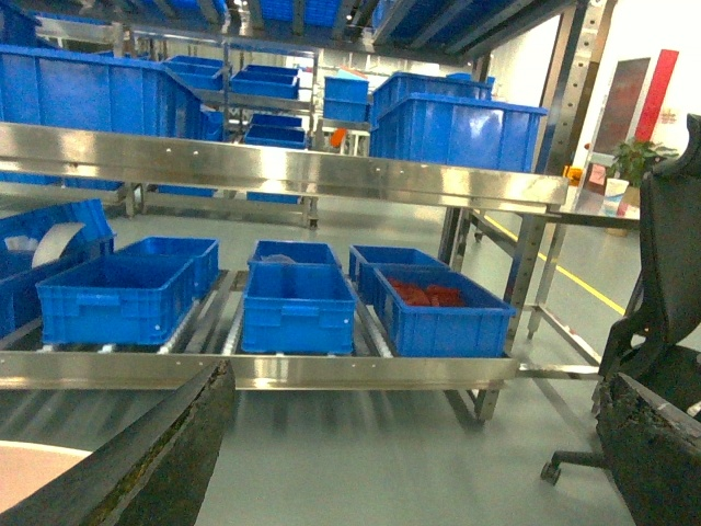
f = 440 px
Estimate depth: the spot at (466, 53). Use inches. 72.5 inches
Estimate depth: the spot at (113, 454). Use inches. 2.8 inches
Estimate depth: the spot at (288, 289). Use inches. 65.6 inches
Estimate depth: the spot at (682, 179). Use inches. 43.9 inches
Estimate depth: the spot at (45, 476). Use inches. 8.7 inches
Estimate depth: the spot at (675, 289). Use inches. 44.9 inches
